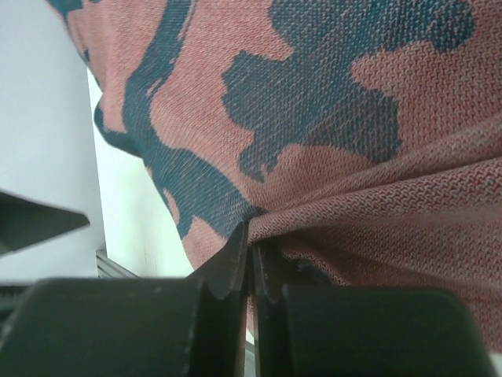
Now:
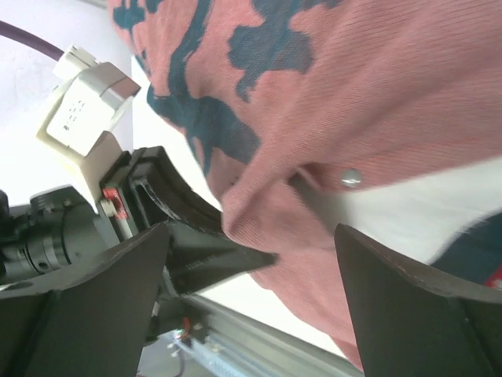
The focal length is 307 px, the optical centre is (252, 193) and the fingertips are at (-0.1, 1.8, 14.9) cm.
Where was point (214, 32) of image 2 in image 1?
[197, 54]
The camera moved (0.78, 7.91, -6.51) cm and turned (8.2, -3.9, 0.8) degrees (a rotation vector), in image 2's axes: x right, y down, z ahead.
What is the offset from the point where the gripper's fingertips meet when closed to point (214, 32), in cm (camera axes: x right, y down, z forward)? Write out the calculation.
Same point in image 1: (197, 54)
Lens distortion: small
Without the rotation = (197, 54) rotated by (-8.2, 3.9, -0.8) degrees = (219, 106)
Disparity in y = 106 - 32 = 74 px
Pixels from centre = 106 - 193 = -87 px
Depth = (focal length * move down - pixels from centre * move ahead) / disparity = (307 * 7.91 - (-87) * (-6.51)) / 74 = (2428.37 - 566.37) / 74 = 1862 / 74 = 25.2 cm
Right of the camera = (x - centre x) * depth / focal length = (214 - 252) * 25.2 / 307 = -3.1 cm
Down from the camera = (y - centre y) * depth / focal length = (32 - 193) * 25.2 / 307 = -13.2 cm
From the fingertips = (right, down, depth) - fingertips = (-3.1, -13.2, 25.2) - (-0.1, 1.8, 14.9) = (-3.0, -15.0, 10.3) cm
Between the fingers? no
